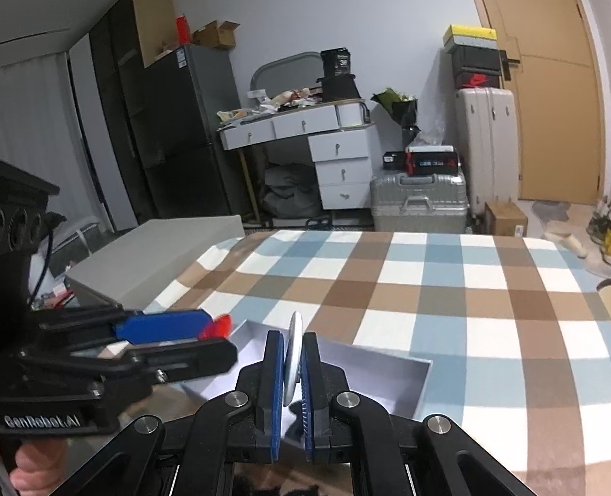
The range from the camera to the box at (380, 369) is 22 cm.
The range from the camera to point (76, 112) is 223 cm.
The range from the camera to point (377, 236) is 56 cm.
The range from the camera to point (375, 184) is 138 cm.
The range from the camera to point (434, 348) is 28 cm.
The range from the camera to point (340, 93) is 151 cm.
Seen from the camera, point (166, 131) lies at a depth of 197 cm.
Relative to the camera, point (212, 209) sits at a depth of 213 cm.
